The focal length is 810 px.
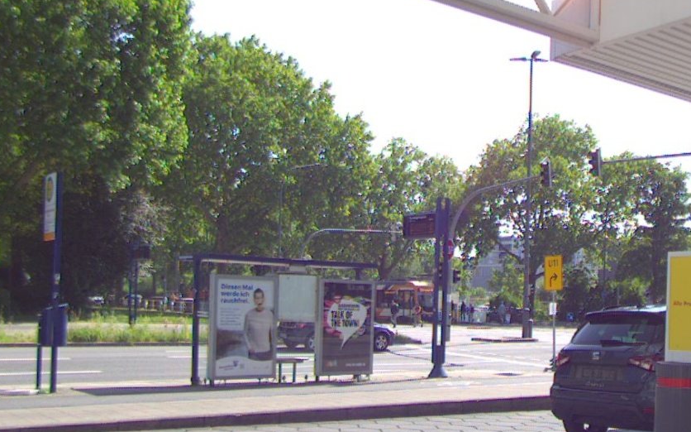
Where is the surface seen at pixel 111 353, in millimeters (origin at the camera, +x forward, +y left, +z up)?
(21218, 5977, -3416)

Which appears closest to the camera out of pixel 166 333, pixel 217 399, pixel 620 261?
pixel 217 399

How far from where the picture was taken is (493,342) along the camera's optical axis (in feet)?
97.3

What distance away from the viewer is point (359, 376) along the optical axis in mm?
15399

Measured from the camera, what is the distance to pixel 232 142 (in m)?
53.9

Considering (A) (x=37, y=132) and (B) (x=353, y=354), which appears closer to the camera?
(B) (x=353, y=354)

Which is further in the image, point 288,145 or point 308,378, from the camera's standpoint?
point 288,145

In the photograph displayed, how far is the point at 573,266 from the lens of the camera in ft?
252

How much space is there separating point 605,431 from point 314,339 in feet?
26.1

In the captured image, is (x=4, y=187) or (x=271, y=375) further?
(x=4, y=187)

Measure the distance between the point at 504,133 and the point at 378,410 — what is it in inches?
2668

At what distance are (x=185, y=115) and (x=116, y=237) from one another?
13.0m

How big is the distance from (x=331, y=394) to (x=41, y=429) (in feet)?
16.6

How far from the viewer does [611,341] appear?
806 centimetres

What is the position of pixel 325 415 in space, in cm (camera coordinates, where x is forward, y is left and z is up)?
(1017, 25, -243)

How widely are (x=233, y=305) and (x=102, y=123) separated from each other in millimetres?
33679

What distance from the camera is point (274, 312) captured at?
51.5ft

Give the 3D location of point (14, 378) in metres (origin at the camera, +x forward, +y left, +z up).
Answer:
(14.88, 5.90, -2.81)

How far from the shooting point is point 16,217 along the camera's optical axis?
142ft

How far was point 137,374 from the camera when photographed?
51.8 ft

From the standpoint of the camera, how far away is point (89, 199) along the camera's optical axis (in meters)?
42.3

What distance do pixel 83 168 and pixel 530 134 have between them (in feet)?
149

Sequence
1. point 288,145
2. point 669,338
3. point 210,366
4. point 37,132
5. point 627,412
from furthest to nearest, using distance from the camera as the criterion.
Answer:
point 288,145 → point 37,132 → point 210,366 → point 627,412 → point 669,338
